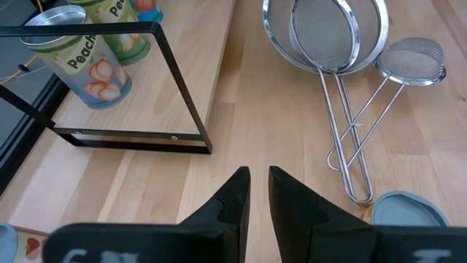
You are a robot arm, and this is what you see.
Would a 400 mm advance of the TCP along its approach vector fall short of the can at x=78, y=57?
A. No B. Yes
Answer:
A. No
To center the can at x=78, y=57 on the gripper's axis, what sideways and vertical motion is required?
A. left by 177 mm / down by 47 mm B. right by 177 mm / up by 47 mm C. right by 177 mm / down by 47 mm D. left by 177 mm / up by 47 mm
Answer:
D. left by 177 mm / up by 47 mm
